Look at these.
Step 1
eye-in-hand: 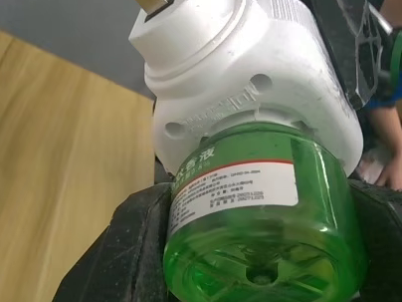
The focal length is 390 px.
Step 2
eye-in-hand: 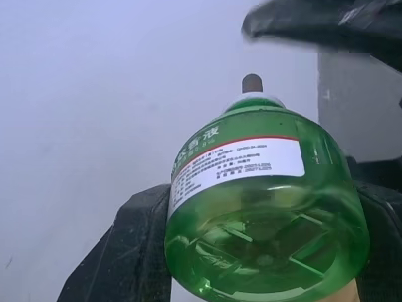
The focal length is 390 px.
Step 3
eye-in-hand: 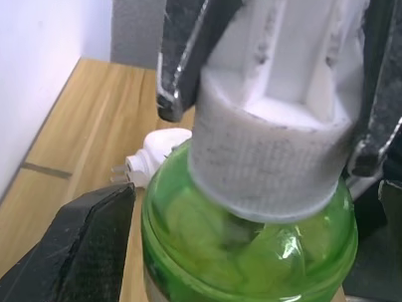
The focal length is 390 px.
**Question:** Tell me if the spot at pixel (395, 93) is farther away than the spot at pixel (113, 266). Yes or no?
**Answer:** no

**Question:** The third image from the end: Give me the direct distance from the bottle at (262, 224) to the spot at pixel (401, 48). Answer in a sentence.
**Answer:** I'd say 0.278 m.

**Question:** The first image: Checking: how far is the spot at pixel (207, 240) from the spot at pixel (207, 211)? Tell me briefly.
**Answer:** Roughly 0.007 m.

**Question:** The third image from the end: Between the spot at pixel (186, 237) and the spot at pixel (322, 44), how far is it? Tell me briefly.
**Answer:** 0.061 m

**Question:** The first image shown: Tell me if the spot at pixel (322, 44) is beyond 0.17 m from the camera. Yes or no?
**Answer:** no

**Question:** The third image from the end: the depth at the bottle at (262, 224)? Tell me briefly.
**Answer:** Approximately 0.069 m.

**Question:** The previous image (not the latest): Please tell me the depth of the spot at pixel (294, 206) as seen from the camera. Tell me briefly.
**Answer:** Approximately 0.068 m.

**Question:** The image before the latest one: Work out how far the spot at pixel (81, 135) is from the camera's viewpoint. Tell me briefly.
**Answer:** 0.242 m, roughly.

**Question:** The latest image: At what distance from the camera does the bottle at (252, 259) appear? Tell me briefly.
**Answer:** Maybe 0.074 m.

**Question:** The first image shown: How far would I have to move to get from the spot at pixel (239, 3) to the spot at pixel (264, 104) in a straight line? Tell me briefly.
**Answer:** ~0.026 m

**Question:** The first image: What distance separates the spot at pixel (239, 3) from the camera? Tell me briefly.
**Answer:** About 0.098 m from the camera.

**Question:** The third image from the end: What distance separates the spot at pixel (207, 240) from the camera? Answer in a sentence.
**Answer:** The camera is 0.074 m from the spot at pixel (207, 240).

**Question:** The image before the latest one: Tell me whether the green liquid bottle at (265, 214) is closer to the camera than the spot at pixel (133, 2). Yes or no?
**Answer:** yes

